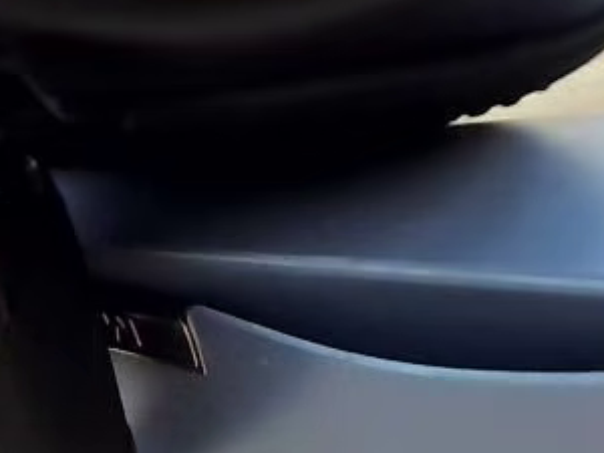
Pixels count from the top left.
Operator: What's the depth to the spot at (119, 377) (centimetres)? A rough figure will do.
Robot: 8 cm
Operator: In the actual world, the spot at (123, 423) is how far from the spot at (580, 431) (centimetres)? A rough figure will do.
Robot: 5 cm
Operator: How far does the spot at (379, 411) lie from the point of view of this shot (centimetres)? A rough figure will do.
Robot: 7 cm
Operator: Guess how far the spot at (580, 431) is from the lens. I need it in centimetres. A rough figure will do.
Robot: 7 cm
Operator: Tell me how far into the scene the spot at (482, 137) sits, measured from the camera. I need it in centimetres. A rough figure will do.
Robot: 11 cm
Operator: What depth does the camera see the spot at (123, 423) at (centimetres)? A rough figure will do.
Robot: 7 cm
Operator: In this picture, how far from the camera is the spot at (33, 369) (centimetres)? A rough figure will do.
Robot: 5 cm
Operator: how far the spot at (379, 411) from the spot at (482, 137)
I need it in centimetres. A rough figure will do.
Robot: 6 cm
